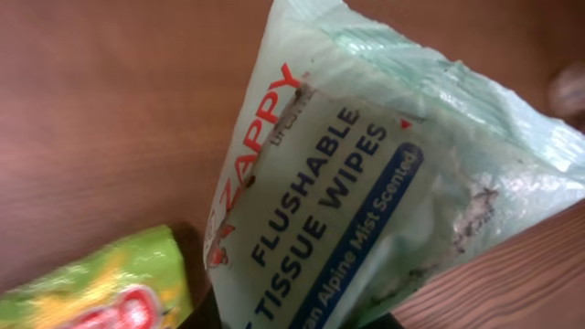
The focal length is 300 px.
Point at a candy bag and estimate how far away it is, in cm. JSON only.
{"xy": [121, 289], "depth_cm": 15.8}
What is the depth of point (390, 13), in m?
0.305
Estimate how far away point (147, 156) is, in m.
0.203
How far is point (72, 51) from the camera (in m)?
0.187
